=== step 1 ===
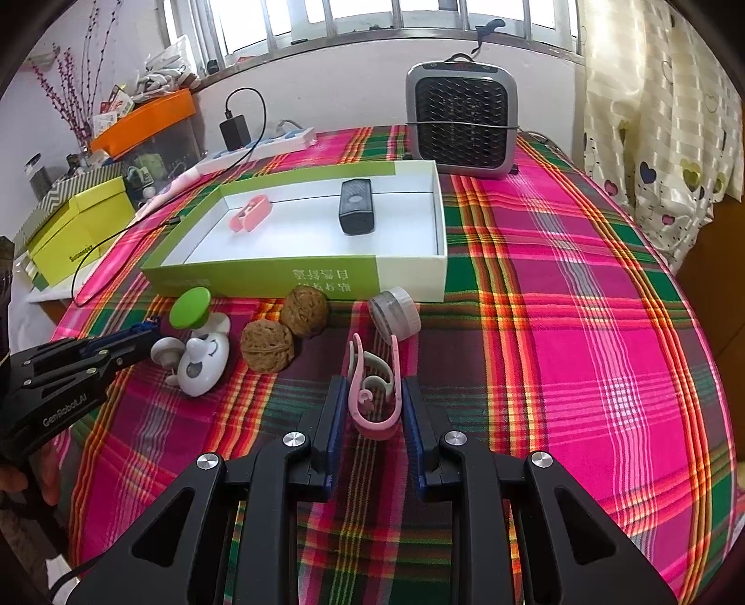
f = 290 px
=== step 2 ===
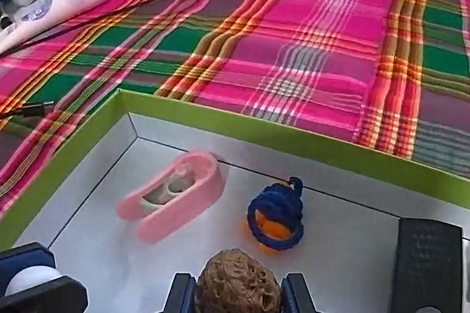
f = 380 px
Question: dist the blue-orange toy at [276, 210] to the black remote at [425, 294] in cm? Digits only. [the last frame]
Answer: 6.6

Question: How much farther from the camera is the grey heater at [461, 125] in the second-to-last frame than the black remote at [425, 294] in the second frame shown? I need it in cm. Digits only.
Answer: 11.9

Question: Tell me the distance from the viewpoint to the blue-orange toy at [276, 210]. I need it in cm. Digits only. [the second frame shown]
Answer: 15.0

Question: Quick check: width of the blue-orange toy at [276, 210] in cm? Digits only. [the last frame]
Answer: 2.3

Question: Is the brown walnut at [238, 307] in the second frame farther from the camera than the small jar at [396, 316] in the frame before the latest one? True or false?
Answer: False

